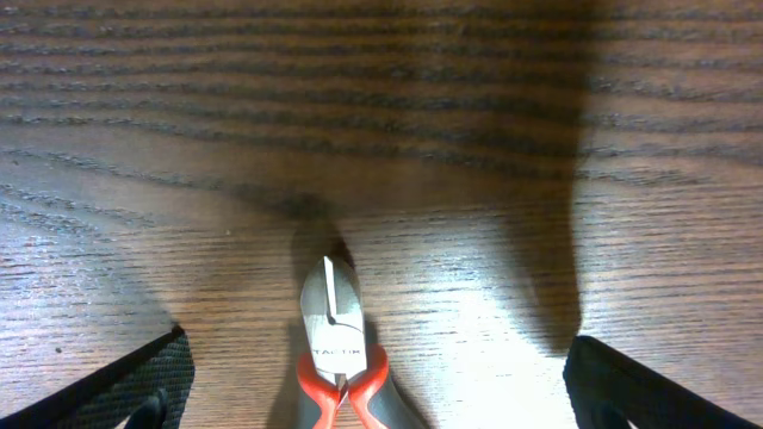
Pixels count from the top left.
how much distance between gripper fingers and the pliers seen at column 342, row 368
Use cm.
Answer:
The pliers seen at column 342, row 368 is 1.1 cm away.
